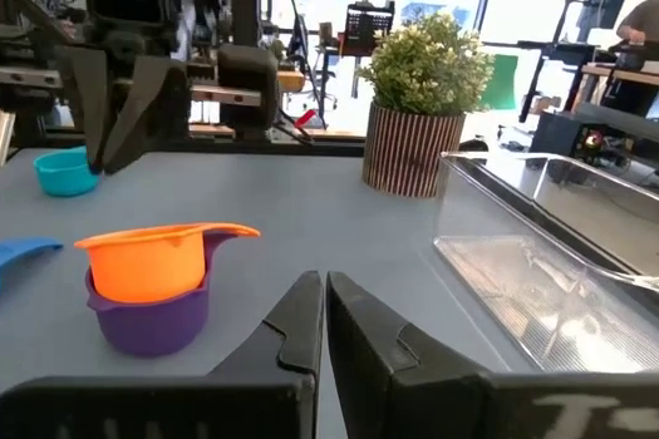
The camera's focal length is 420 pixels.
To point directly at the purple cup at [151, 320], which way does the arm need to shift in the wrist camera view, upward or downward?
=> Down
how much do we shift the wrist sideways to center the fingers on the purple cup at [151, 320]
In cm, please. No need to be exact.
=> Left 10 centimeters
How much farther forward along the gripper's pointing direction is the purple cup at [151, 320] than the fingertips? In cm, please. No need to be exact.
=> 13 centimeters
What's the approach distance from the fingertips to the orange cup at [151, 257]? In cm, please. No need to be exact.
=> 14 centimeters
Should the end effector go left or right so it's aligned with the orange cup at [151, 257]?
=> Left
